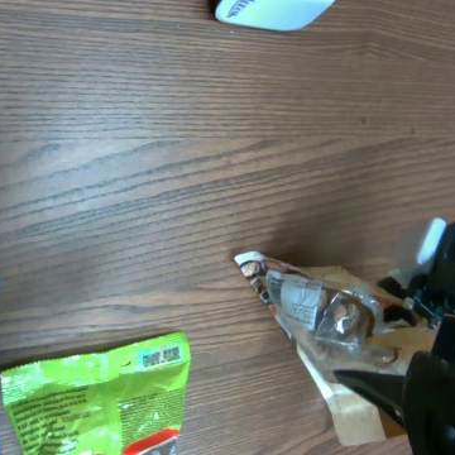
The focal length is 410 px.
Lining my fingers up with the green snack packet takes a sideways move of 64 millimetres to the left.
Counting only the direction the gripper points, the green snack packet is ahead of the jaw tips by 143 millimetres.
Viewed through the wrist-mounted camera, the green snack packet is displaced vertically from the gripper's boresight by 176 millimetres down.
